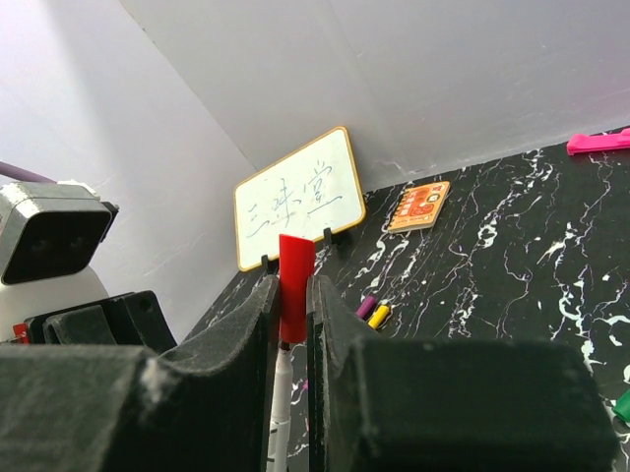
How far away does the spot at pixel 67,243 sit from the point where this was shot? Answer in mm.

Approximately 182 millimetres.

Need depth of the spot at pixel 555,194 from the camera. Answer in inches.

Around 18.2 inches.

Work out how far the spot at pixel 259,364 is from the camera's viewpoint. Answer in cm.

Looks like 8.1 centimetres.

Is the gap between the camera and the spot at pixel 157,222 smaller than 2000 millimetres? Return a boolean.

True

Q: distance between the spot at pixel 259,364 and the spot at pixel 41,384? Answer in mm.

It comes to 53 millimetres.

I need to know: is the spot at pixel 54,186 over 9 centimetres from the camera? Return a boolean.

True

